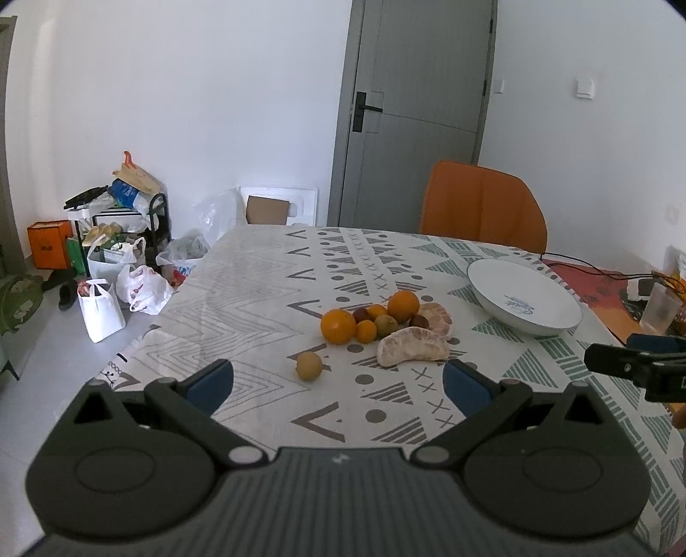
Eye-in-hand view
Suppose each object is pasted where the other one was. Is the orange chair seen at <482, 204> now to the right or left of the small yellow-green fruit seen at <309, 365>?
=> left
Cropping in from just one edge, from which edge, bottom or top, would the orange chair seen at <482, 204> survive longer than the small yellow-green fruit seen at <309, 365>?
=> bottom
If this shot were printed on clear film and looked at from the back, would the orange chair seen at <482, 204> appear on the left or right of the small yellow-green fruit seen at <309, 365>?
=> left
